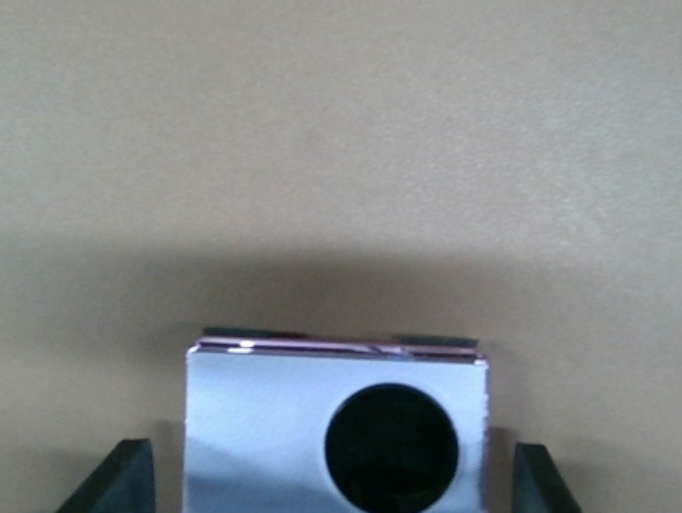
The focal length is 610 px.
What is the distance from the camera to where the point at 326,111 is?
16.5cm

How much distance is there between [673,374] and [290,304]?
0.335 feet

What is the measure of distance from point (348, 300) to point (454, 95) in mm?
61

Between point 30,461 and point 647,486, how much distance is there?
16.8 centimetres

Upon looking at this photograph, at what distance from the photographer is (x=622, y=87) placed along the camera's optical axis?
15.4 cm

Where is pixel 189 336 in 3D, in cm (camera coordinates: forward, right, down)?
(17.1, -4.1, 2.2)

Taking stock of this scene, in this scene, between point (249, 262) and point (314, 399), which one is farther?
point (249, 262)

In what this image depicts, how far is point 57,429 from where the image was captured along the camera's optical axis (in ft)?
0.581

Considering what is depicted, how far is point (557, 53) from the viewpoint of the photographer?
0.512 ft

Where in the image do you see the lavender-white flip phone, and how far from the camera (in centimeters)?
[331, 486], 14.5 centimeters

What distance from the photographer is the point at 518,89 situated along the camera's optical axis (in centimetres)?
15.8

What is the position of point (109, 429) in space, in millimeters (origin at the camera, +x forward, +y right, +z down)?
(175, -64, 48)

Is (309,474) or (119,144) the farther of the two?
(119,144)

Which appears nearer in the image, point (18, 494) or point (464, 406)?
point (464, 406)

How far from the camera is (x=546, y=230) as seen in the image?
158mm

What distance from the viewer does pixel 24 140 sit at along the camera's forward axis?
0.176 metres

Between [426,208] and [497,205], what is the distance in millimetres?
19

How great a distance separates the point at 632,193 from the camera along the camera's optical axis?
154 mm
